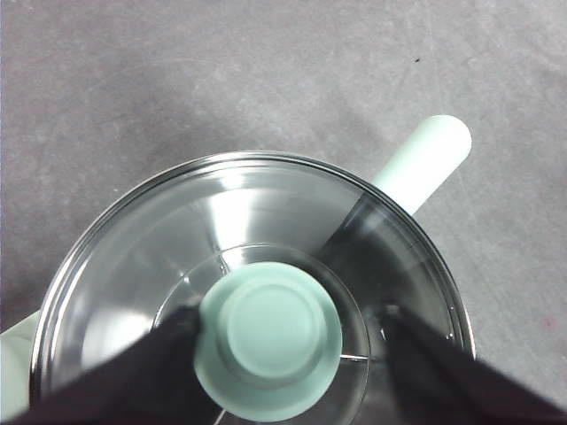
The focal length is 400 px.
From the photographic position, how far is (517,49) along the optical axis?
0.416m

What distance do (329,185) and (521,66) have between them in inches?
13.58

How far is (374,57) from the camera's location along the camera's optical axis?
39.4 cm

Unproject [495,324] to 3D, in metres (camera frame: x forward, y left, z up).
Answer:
(0.309, -0.157, -0.085)

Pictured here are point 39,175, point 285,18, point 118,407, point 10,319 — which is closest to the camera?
point 118,407

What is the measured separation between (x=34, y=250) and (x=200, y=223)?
19.0 centimetres

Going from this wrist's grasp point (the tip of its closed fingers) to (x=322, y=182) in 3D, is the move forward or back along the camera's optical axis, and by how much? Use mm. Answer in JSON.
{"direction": "forward", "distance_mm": 52}

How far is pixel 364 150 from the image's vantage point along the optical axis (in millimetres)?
354

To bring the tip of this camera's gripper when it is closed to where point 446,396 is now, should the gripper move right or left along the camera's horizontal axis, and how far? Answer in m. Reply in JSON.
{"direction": "right", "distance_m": 0.029}

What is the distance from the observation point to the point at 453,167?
0.732ft

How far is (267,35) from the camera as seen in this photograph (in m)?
0.390

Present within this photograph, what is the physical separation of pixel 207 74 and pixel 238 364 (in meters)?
0.312

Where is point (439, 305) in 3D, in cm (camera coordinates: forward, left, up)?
(16.2, -6.0, -3.7)

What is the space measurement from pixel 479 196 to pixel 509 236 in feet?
0.135

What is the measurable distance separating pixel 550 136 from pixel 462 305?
0.299 m

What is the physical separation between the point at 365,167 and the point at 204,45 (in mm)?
189

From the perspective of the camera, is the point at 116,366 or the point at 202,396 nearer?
the point at 116,366

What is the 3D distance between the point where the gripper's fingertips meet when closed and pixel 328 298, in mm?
11

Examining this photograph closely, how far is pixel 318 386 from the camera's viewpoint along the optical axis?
0.397 feet

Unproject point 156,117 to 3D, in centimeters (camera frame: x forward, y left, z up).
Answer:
(34.4, 11.4, 8.2)

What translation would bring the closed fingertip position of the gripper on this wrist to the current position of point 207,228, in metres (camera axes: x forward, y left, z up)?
(0.056, 0.038, 0.023)

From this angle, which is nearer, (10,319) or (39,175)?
(10,319)

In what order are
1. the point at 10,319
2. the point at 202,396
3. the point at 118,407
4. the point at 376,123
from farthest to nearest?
the point at 376,123
the point at 10,319
the point at 202,396
the point at 118,407

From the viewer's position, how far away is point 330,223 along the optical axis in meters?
0.180

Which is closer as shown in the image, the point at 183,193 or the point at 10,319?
the point at 183,193

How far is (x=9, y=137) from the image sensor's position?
325 millimetres

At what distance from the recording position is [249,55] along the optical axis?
0.379m
